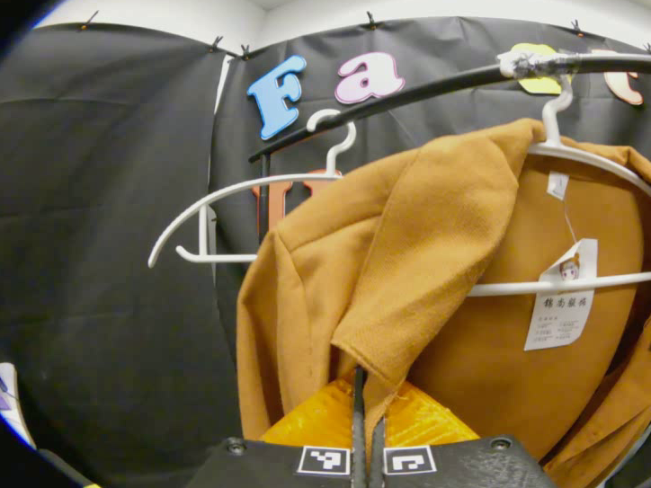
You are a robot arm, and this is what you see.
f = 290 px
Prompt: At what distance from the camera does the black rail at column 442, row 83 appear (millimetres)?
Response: 179

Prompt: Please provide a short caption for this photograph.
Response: Robotic gripper at a hanging garment

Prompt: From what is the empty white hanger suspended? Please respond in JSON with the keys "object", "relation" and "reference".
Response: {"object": "empty white hanger", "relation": "on", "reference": "black rail"}

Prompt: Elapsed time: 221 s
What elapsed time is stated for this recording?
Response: The stated elapsed time is 221 s.

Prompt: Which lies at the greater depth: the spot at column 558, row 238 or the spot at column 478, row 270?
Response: spot at column 558, row 238

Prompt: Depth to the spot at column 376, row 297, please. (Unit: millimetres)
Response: 114

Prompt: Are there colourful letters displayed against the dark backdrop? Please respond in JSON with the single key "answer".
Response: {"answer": "yes"}

